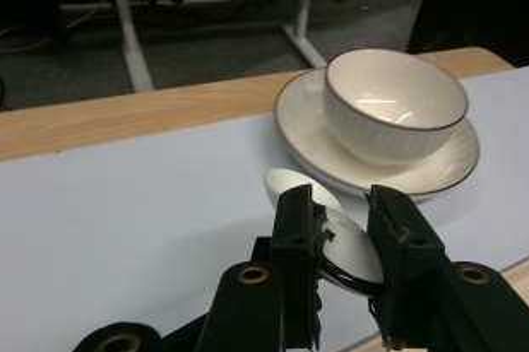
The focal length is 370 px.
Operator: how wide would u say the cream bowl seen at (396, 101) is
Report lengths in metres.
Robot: 0.111 m
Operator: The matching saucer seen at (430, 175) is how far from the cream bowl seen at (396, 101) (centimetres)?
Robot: 7.7 cm
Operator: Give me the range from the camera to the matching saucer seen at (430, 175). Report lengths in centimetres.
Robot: 31.4 cm
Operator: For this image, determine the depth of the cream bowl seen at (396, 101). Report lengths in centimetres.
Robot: 33.9 cm
